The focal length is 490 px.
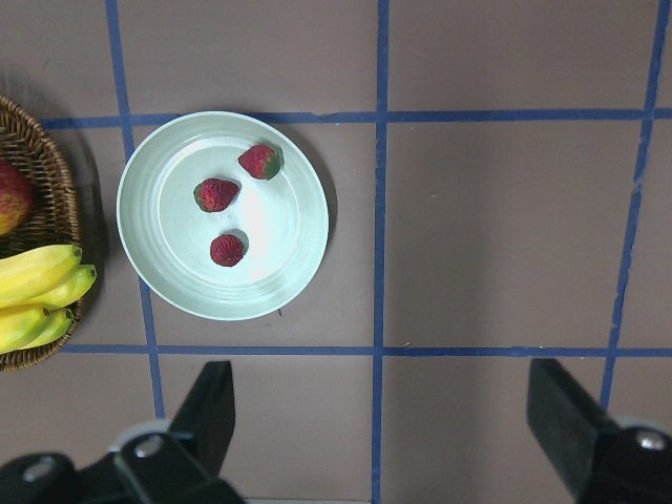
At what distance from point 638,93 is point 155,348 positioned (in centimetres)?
52.4

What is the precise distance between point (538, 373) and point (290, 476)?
0.484 metres

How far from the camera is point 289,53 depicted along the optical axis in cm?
43.3

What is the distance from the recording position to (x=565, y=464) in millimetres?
119

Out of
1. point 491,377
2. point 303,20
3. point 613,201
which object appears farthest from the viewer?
point 491,377

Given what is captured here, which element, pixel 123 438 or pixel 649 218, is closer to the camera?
pixel 649 218

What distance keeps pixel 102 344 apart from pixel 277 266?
21.2 centimetres

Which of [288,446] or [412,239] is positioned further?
[288,446]

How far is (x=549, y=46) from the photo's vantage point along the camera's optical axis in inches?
16.68

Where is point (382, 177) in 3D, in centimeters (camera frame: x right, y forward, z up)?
(3.6, 45.9, 6.8)

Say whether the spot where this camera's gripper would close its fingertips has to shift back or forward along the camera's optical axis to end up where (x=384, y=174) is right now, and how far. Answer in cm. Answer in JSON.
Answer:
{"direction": "forward", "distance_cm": 29.9}

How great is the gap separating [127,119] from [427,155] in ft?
0.918

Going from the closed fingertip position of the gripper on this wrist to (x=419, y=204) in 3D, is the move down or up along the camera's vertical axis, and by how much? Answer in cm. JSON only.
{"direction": "up", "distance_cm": 8.3}

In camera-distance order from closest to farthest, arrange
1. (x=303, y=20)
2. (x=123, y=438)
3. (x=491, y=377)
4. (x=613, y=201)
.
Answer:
1. (x=303, y=20)
2. (x=613, y=201)
3. (x=491, y=377)
4. (x=123, y=438)

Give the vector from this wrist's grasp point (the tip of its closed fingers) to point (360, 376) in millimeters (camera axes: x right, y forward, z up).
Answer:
(5, 356, -93)

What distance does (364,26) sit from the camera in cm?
42.5

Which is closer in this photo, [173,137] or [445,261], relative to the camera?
[173,137]

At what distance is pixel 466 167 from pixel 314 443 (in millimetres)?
335

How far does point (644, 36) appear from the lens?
1.374ft

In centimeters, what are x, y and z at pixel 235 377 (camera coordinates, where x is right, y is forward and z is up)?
(-11.5, 52.1, -13.4)

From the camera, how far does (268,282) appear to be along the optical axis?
480mm

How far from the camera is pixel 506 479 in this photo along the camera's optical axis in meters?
0.543

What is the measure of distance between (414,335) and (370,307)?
5.4cm

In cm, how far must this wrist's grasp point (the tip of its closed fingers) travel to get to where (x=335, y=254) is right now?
32.4

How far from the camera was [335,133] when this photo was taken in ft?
1.477

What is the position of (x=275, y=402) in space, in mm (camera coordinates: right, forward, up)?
(-74, 528, -163)

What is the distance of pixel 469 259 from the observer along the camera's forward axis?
0.477 meters
